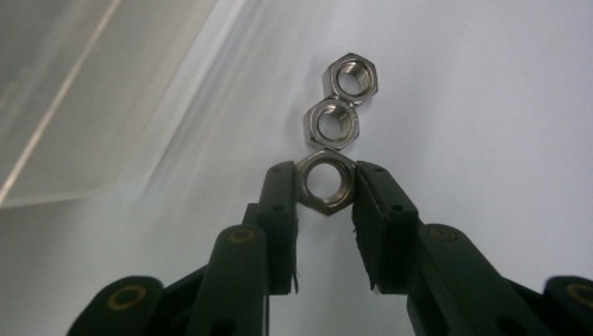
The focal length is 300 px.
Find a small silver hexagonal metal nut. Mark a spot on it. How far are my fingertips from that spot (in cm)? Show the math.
Where the fingertips would meet: pixel (322, 188), depth ≈ 11.4 cm
Small silver hexagonal metal nut: pixel (332, 108), depth ≈ 12.6 cm
Ahead = object depth − fingertip depth = 12.6 − 11.4 = 1.2 cm
Right of the fingertips ≈ 0.5 cm
Down from the fingertips ≈ -3.2 cm
Straight-line distance = √(ahead² + right² + down²) = √(1.2² + 0.5² + (-3.2)²) = 3.5 cm
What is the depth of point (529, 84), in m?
0.15
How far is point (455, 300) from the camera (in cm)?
4.9
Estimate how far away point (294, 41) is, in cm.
13.3
